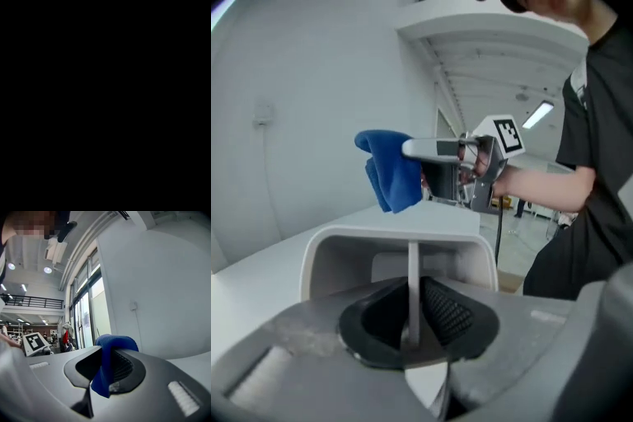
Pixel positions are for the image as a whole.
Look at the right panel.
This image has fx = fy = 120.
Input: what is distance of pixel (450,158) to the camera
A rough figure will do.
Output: Its depth is about 157 millimetres.
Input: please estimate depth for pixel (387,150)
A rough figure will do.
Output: 152 millimetres.
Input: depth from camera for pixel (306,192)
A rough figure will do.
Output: I'd say 461 millimetres.
